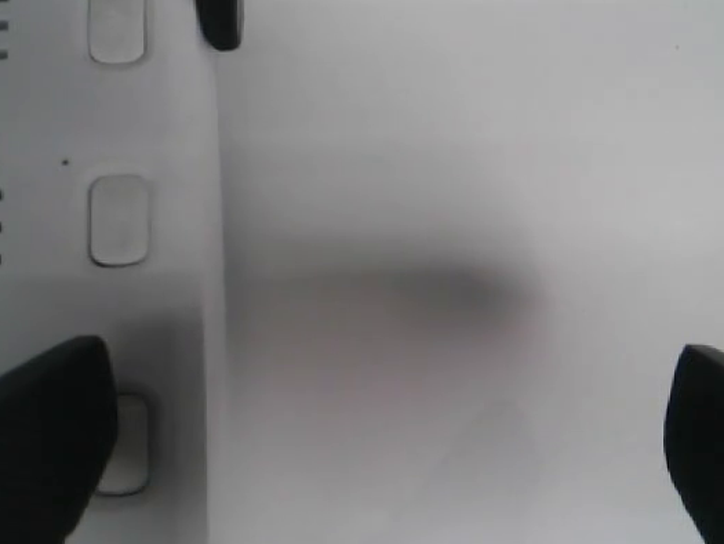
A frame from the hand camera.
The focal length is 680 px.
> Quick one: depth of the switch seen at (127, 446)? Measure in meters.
0.120 m
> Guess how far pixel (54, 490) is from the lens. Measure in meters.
0.106 m
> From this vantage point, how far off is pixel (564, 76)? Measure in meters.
0.160 m
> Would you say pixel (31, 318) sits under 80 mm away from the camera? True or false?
false
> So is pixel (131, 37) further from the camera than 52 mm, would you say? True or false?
true
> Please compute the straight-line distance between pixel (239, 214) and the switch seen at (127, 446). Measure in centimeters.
5.6 cm
